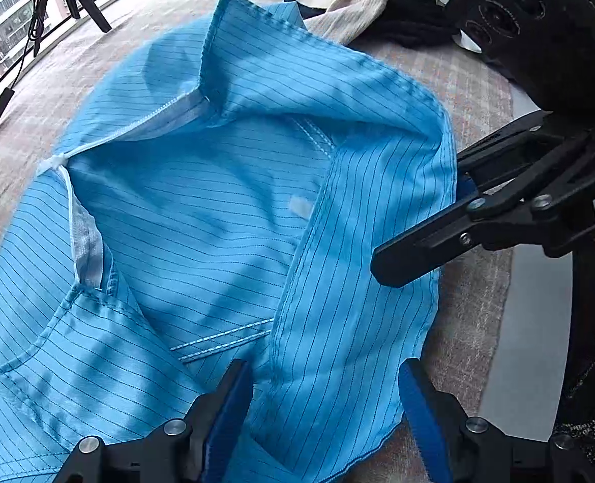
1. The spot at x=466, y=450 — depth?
About 5.8 cm from the camera.
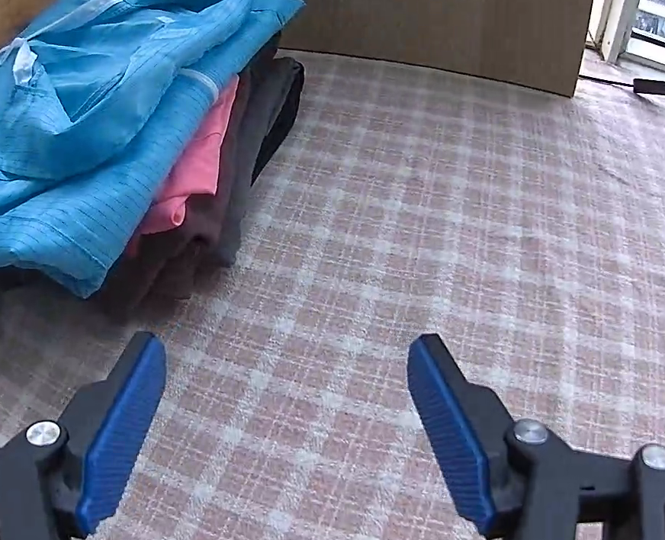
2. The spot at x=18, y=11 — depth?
About 40.8 cm from the camera.
